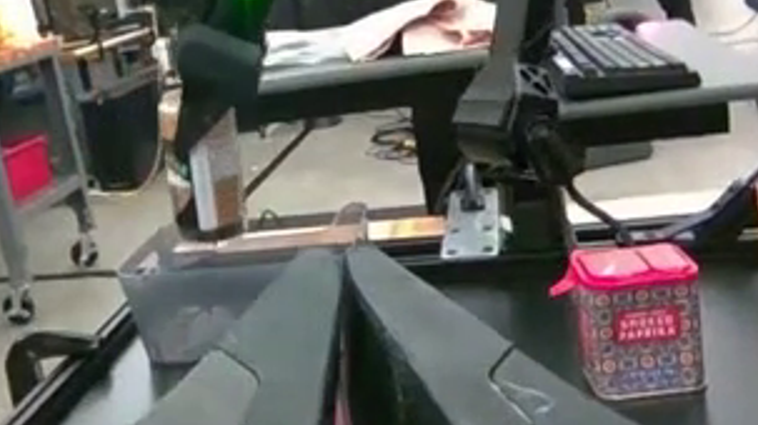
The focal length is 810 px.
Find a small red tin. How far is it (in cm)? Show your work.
Position in the image: (634, 283)
Endpoints: (621, 249), (634, 396)
Size in pixels = sqrt((634 - 621)^2 + (396 - 249)^2) = 148 px
Actual size: about 9.0 cm
Distance = focal length * actual size / size in pixels = 810 * 9.0 / 148 = 49.3 cm
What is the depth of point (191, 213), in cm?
63.6
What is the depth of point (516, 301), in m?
0.646
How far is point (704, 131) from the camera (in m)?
0.971
